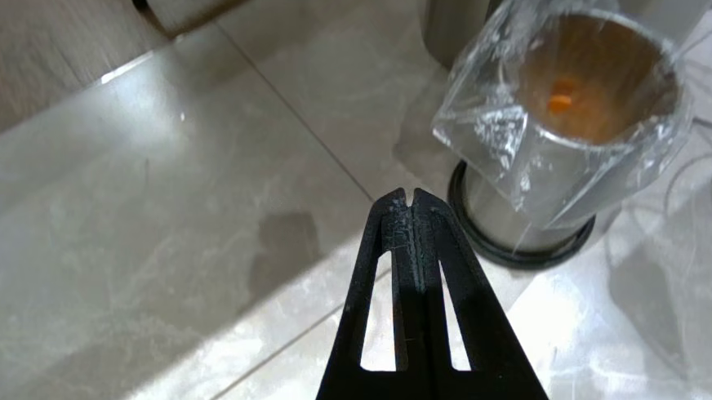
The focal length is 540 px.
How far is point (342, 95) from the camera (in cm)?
99.9
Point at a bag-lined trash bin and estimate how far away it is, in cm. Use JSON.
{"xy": [564, 157], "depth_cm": 55.6}
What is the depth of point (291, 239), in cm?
87.0
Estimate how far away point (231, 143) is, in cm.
95.3
